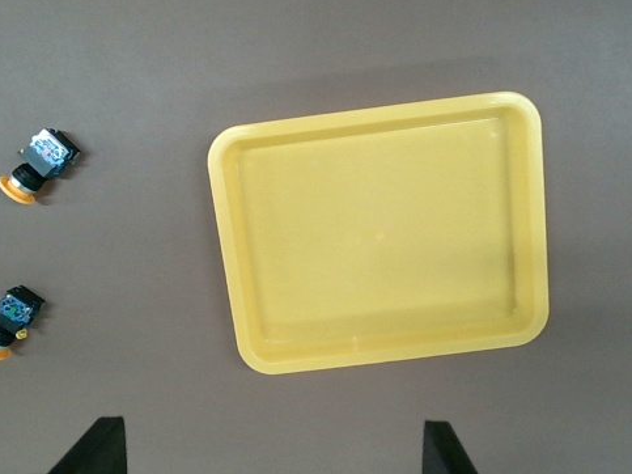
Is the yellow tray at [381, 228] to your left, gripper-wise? Nope.
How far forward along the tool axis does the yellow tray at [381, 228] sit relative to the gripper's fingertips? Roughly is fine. Roughly 0.39 meters.
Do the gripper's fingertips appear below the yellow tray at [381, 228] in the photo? Yep.
